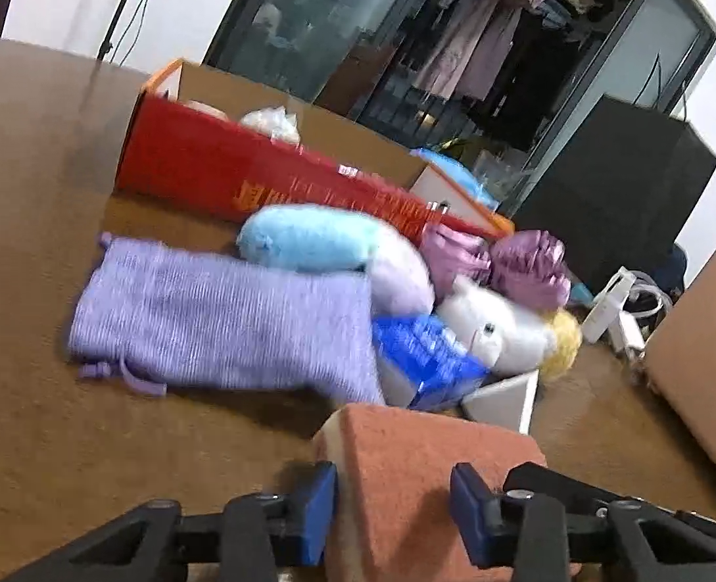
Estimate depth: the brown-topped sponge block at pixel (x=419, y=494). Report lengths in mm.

143 mm

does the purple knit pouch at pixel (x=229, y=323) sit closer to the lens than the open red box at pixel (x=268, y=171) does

Yes

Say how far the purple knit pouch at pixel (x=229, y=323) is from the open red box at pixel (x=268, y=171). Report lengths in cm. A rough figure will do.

16 cm

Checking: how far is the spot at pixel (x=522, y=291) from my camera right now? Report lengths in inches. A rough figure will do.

13 in

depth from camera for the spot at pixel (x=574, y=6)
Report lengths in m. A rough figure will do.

2.63 m

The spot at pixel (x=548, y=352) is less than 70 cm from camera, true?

Yes

